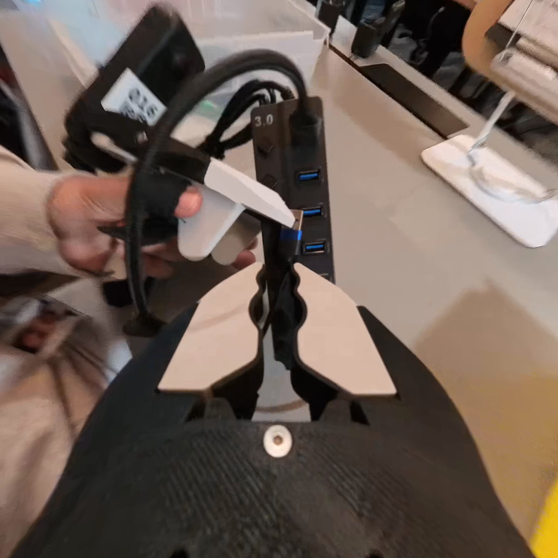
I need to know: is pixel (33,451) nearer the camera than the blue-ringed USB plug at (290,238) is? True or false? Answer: false
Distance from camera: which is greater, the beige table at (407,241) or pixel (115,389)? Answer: the beige table at (407,241)
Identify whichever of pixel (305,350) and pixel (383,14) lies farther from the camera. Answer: pixel (383,14)
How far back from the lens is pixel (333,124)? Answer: 39.9 cm
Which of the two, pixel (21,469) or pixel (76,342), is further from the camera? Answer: pixel (76,342)
